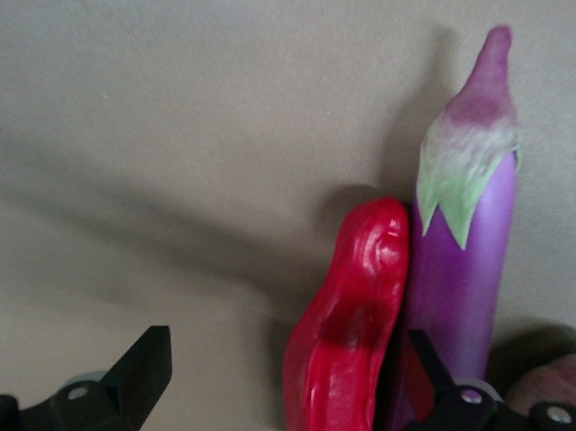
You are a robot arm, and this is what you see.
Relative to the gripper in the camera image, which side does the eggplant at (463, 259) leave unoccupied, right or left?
Left.
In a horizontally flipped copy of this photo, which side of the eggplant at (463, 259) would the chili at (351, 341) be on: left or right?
Right.
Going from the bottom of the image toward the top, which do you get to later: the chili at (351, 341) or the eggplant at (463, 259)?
The eggplant.
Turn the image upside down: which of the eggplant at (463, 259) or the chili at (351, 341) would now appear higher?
The chili.
